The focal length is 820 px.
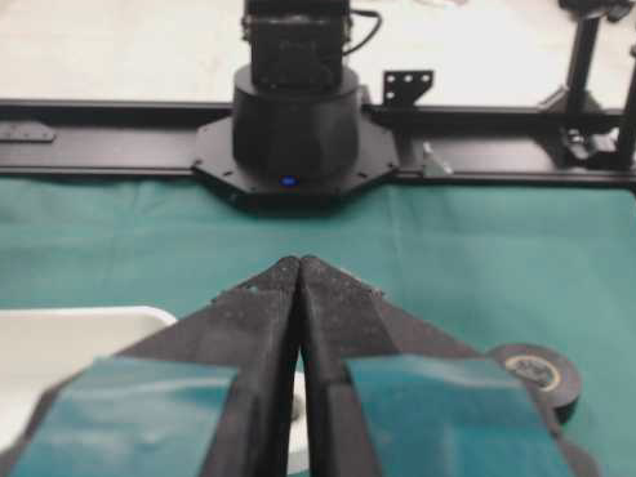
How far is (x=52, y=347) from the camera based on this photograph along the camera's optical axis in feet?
0.406

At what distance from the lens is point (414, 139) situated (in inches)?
36.05

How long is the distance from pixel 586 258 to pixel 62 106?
59.6cm

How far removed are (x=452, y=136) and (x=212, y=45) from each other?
2.532 metres

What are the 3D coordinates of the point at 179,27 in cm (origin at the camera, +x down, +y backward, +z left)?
(-89.9, -349.1, 58.8)

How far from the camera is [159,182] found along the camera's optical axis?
2.667ft

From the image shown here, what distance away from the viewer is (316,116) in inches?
30.16

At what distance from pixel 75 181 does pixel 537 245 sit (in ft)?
1.470

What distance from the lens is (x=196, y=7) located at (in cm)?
374.6

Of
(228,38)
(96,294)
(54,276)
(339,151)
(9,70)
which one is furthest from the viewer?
(228,38)

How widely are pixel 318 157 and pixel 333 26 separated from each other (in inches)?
4.78

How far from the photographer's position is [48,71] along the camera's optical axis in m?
3.003

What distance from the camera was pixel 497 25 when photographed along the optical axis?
11.722 feet

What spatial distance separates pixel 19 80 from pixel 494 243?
2.566 m

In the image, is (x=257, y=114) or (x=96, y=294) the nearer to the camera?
(x=96, y=294)

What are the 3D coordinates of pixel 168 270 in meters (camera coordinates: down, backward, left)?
(0.026, -0.682, 0.125)

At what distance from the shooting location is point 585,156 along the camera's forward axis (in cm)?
89.6

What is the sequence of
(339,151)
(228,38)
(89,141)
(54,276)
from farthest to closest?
(228,38)
(89,141)
(339,151)
(54,276)

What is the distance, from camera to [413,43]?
10.912ft

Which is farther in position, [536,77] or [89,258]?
[536,77]

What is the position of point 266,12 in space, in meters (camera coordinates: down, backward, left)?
(-0.205, -0.743, 0.047)

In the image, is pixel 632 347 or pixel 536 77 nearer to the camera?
pixel 632 347

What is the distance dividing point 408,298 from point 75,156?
40.9 centimetres
